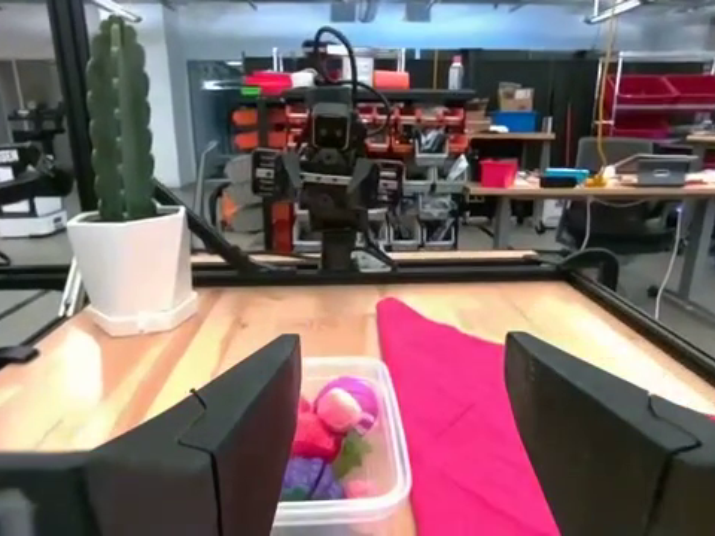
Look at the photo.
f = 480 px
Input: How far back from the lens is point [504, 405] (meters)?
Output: Depth: 0.429m.
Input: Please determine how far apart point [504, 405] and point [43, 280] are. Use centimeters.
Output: 69.8cm
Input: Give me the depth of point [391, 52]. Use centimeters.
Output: Maybe 469.1cm.
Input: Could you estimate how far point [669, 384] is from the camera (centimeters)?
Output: That's 46.2cm.
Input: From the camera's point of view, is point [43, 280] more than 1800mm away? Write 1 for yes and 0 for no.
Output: 0
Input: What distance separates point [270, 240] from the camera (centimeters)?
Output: It's about 277.1cm away.
